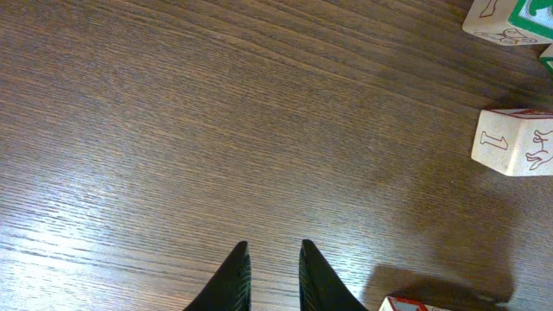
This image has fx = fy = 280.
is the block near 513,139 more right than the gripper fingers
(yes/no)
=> yes
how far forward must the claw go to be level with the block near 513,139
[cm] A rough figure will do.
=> 6
